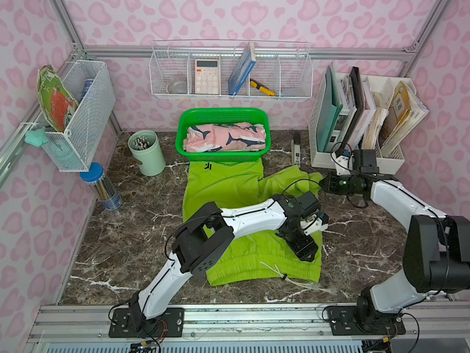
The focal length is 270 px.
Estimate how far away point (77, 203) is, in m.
0.971
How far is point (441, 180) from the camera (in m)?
0.890
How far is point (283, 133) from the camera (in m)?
1.219
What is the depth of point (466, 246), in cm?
45.8
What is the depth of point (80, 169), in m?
0.821
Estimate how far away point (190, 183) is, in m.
1.026
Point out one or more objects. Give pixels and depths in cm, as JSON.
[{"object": "pink shark print shorts", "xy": [239, 136], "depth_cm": 100.6}, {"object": "mint green cup", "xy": [145, 146], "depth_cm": 94.7}, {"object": "brown paper envelopes", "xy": [406, 112], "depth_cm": 92.5}, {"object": "blue lid pencil jar", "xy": [104, 189], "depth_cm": 88.3}, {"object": "dark green folder", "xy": [331, 111], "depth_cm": 87.9}]
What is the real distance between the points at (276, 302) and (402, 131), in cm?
74.3
